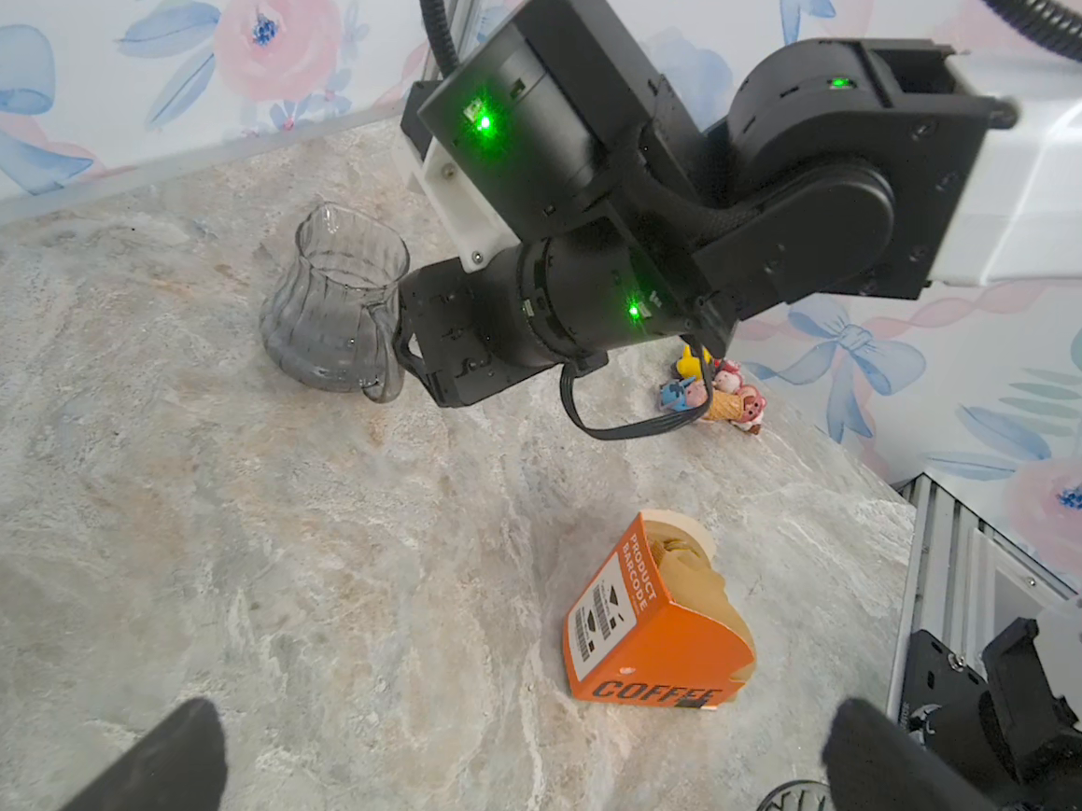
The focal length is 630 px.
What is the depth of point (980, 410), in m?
0.64
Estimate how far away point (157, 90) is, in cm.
53.1
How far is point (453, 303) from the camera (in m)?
0.30
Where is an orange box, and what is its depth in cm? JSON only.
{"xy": [659, 649], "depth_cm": 35.6}
